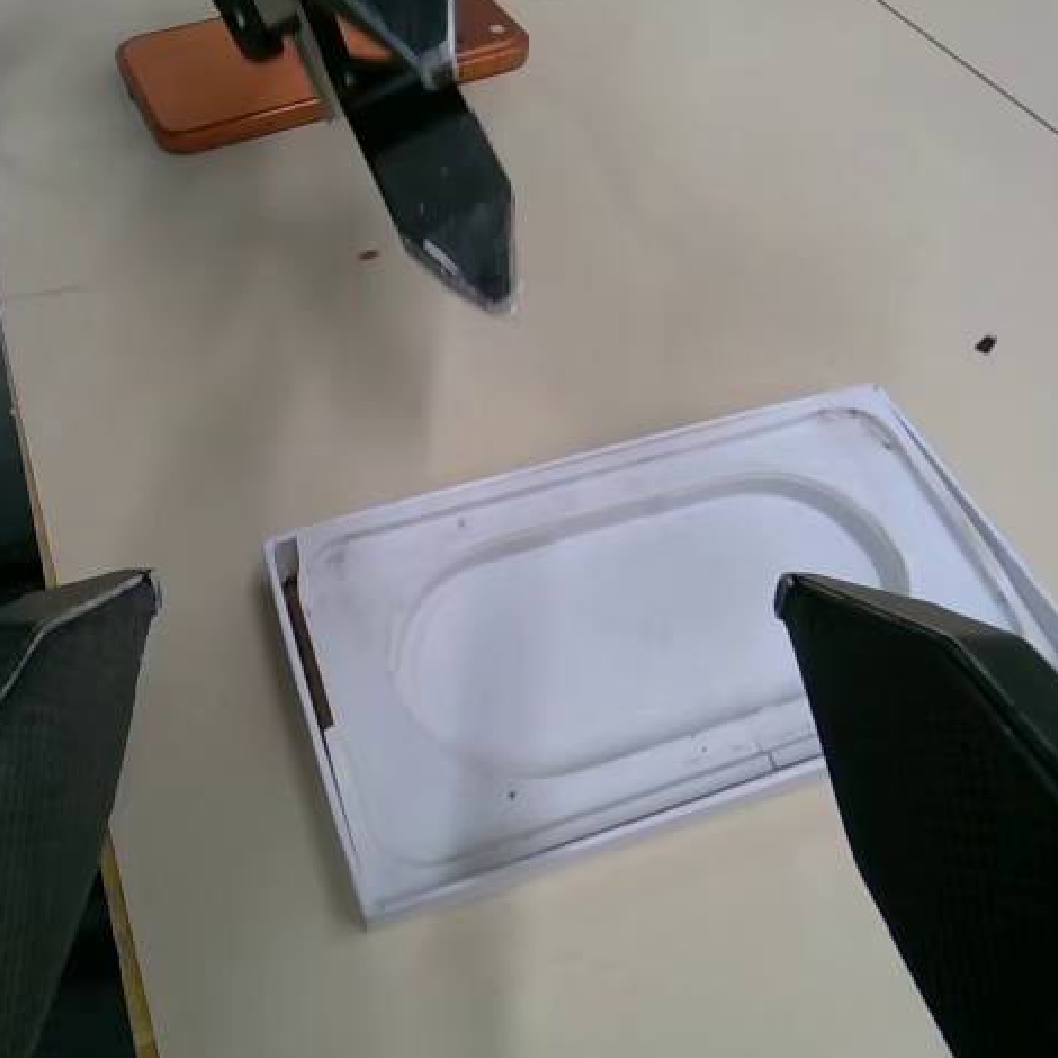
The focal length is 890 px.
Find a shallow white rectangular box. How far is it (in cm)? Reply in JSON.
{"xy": [543, 662], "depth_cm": 21.6}
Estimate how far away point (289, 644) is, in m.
0.218
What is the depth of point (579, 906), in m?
0.187
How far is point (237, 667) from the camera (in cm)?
22.3
